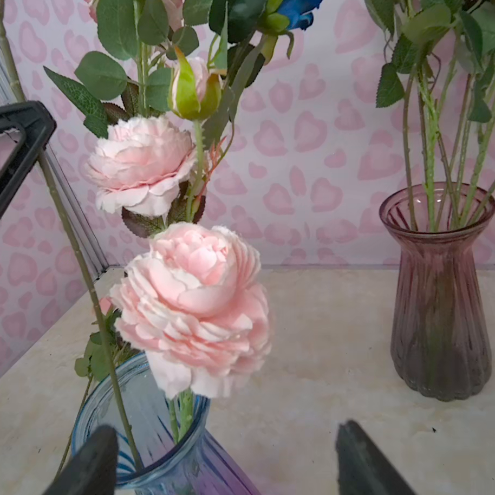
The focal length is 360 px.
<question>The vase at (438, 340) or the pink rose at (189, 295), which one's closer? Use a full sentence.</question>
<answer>Between the vase at (438, 340) and the pink rose at (189, 295), the nearer to the camera turns out to be the pink rose.</answer>
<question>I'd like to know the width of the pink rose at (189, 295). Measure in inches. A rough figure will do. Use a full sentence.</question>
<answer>The real width of the pink rose at (189, 295) is roughly 3 inches.</answer>
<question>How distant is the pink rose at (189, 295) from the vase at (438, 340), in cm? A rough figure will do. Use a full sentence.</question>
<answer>Between the vase at (438, 340) and the pink rose at (189, 295), the distance is 35 centimeters.</answer>
